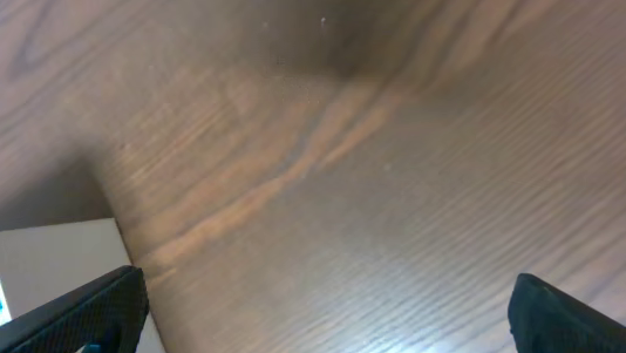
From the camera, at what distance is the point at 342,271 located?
0.271 metres

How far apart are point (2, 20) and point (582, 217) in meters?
0.511

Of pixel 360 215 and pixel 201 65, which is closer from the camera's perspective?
pixel 360 215

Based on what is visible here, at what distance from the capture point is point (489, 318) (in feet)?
0.803

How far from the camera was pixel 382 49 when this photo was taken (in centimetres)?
26.6

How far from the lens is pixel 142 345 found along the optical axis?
289 millimetres

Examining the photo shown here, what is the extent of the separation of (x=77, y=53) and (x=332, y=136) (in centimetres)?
24.5

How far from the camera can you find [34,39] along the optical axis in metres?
0.351

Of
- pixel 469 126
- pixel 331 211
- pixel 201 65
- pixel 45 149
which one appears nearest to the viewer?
pixel 469 126

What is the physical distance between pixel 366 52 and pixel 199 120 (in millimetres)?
140

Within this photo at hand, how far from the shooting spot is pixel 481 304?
246 mm

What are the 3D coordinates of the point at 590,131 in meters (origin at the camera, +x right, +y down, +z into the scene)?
(0.174, -0.028, 0.231)

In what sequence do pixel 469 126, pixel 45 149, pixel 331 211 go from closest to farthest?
pixel 469 126, pixel 331 211, pixel 45 149

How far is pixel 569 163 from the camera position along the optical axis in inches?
9.21

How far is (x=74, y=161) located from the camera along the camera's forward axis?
335 mm

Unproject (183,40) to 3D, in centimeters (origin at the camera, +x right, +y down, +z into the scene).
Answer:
(-10.6, -11.1, 30.9)

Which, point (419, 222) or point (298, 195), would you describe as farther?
point (298, 195)

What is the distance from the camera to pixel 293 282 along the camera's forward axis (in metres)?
0.280

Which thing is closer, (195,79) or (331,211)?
(331,211)

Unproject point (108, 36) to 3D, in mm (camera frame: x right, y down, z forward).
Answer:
(-178, -121, 329)

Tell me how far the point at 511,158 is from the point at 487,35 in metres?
0.084

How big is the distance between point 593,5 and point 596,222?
0.137 meters
